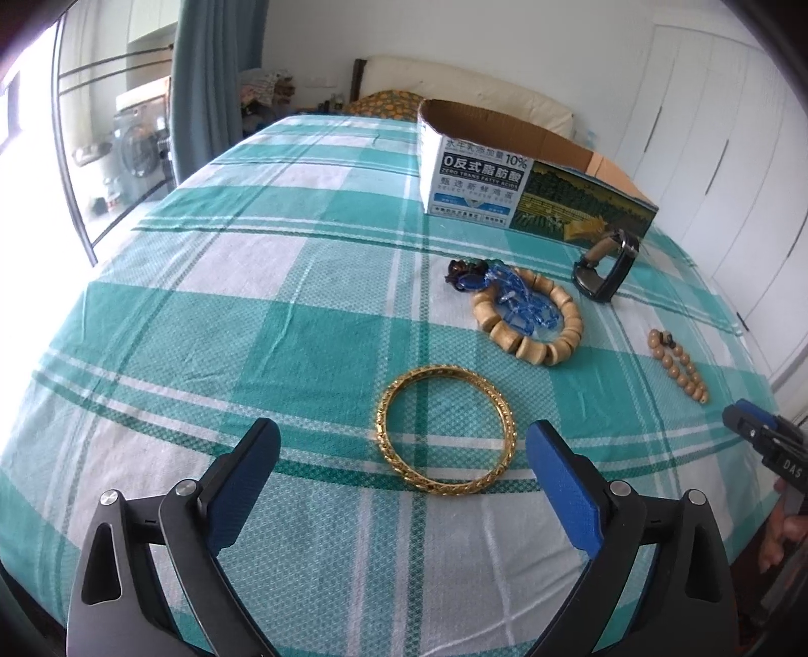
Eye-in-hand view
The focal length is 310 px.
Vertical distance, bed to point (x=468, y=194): 1.1 inches.
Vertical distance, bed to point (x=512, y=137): 2.5 inches.
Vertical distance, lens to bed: 5.2 inches.
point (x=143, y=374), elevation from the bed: 0.0 inches.
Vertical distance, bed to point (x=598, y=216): 1.7 inches.
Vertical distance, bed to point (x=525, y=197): 1.5 inches.
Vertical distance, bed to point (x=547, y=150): 2.5 inches.
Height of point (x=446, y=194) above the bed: 0.9 inches.
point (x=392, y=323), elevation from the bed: 0.0 inches.
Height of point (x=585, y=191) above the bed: 2.6 inches.
